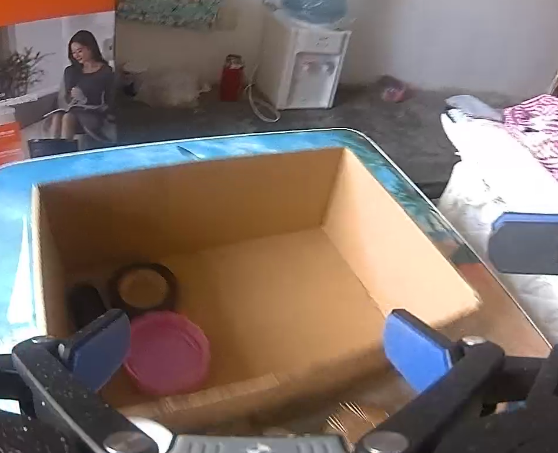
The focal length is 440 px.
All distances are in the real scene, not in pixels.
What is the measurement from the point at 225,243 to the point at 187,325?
133 millimetres

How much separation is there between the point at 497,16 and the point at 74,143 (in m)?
2.149

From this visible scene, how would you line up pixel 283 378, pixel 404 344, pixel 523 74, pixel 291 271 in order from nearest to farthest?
pixel 404 344 < pixel 283 378 < pixel 291 271 < pixel 523 74

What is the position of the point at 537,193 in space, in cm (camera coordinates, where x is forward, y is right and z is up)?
(59.2, 39.8, 4.7)

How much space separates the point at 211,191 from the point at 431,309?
23.4 centimetres

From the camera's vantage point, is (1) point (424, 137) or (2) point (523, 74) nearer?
(1) point (424, 137)

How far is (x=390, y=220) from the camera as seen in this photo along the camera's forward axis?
41.2 cm

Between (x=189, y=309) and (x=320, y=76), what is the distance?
1441 mm

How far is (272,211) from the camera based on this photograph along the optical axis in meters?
0.477

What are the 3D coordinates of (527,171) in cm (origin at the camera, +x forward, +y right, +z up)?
(60.4, 38.8, 8.1)

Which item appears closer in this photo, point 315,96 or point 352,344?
point 352,344

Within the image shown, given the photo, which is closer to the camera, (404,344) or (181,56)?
(404,344)

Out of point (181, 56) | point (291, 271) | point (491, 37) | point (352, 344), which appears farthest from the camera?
point (491, 37)

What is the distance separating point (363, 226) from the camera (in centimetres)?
45.4

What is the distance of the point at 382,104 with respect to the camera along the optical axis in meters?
1.918

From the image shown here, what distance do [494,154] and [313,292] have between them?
0.423 metres

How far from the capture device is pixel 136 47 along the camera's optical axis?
5.065ft

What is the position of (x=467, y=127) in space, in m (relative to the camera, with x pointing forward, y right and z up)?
(0.706, 0.331, 0.170)

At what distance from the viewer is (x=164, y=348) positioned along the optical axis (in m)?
0.356

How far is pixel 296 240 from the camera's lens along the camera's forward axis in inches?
19.69

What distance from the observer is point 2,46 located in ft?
2.605

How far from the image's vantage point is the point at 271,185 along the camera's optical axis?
1.485ft

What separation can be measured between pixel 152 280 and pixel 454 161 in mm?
1539
